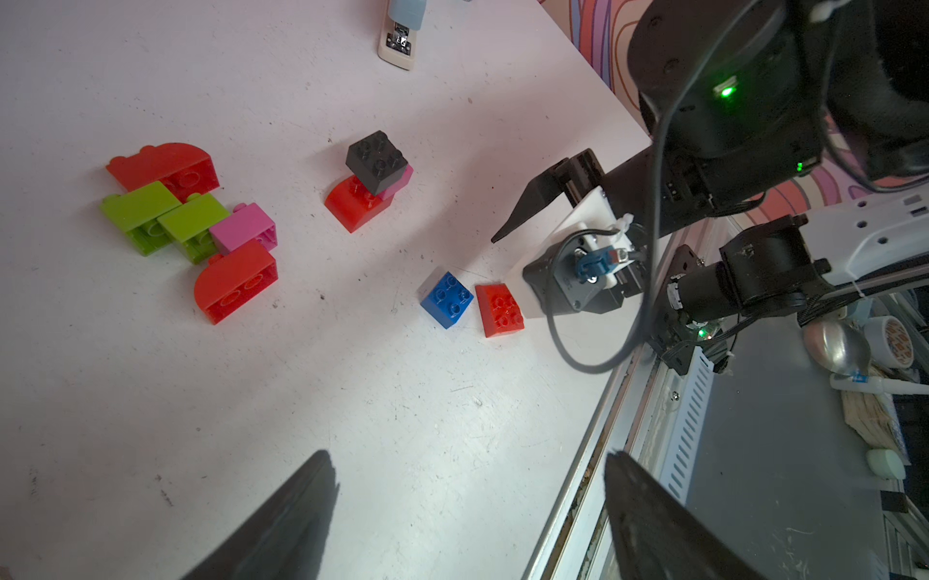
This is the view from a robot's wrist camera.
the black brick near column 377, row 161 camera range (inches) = 9.4
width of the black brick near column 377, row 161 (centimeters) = 3.7
